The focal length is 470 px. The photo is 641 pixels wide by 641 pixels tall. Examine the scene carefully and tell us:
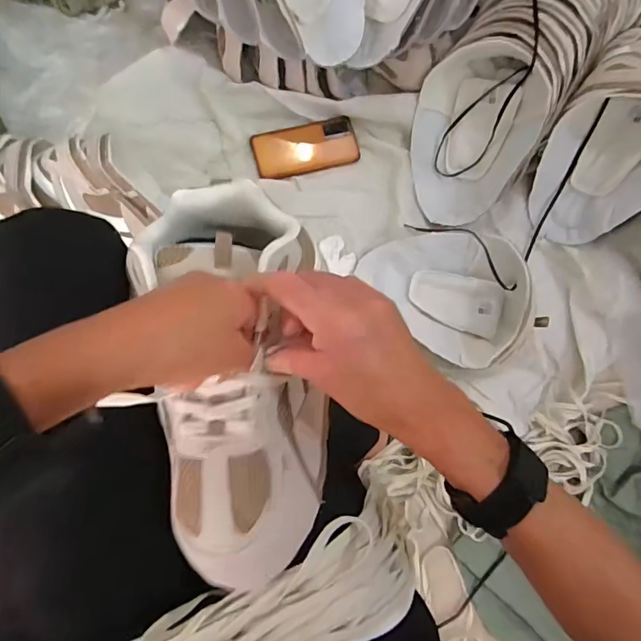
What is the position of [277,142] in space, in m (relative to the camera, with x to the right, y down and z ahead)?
(-0.067, -0.283, 0.747)

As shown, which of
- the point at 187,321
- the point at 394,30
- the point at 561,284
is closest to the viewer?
the point at 187,321

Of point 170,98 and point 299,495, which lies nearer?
point 299,495

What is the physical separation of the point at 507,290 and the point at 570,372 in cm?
16.1

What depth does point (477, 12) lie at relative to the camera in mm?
708

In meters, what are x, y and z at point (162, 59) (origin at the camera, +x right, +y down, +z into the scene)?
(-0.238, -0.393, 0.709)

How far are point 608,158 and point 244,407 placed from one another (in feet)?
2.31

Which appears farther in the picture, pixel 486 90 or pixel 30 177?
pixel 486 90

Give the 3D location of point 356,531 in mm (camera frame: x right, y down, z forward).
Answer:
(25, 148, 330)

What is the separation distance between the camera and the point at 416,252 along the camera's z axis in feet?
2.36

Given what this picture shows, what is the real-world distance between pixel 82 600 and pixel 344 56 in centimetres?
67.5

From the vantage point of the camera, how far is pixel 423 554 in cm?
68.4

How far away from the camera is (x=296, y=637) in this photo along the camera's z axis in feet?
1.00

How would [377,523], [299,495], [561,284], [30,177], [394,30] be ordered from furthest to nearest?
[561,284] > [394,30] > [30,177] > [377,523] > [299,495]

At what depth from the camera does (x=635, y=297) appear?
69.8 cm

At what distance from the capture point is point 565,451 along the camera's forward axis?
693 millimetres

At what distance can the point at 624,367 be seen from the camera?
740mm

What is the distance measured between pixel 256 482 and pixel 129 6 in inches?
31.36

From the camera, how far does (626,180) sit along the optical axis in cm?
70.2

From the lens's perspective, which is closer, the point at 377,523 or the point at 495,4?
the point at 377,523

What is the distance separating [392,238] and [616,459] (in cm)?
48.1

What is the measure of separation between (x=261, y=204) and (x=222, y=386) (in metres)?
0.14

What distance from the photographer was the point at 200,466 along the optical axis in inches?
11.61
